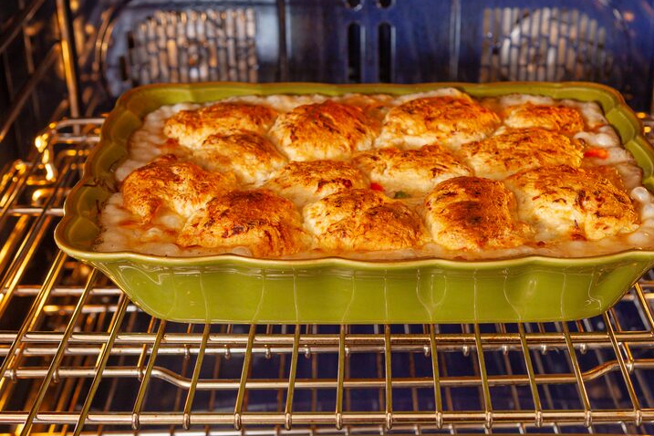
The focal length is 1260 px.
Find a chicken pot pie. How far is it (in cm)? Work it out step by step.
Location: (380, 180)
Edges: (116, 175), (640, 180)
Size in pixels = sqrt((640 - 116)**2 + (180 - 175)**2) = 524 px
Real size ~ 32.6 cm
Depth = focal length * real size / size in pixels = 1260 * 32.6 / 524 = 78.4 cm
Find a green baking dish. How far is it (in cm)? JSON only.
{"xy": [365, 278], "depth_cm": 70.3}
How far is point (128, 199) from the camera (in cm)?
76.4
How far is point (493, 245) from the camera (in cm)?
72.2
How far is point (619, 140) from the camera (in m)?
0.847
